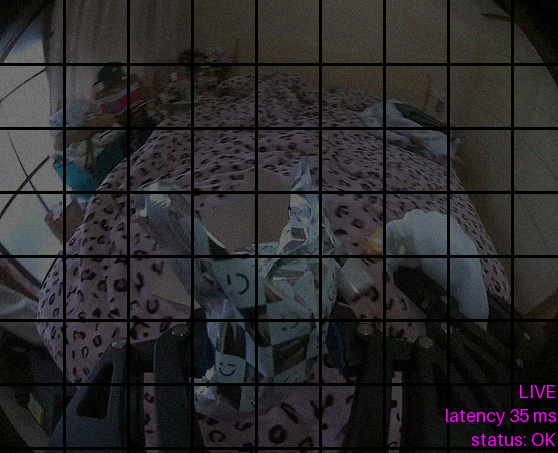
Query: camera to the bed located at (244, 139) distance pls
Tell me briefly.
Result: Close to 0.743 m.
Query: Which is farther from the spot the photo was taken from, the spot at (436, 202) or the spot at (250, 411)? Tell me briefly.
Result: I think the spot at (436, 202).
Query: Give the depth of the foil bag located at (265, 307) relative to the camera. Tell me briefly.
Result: Looks like 0.067 m.
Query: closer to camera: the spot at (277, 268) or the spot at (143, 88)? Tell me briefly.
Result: The spot at (277, 268).
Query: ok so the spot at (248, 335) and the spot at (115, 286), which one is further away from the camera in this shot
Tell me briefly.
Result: the spot at (115, 286)
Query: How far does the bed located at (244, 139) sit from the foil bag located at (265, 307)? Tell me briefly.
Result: Roughly 0.779 m.
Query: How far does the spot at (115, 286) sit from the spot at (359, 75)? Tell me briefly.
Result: roughly 1.890 m
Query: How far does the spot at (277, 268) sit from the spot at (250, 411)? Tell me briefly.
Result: approx 0.067 m
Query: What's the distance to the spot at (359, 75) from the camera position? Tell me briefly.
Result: That's 1.236 m.
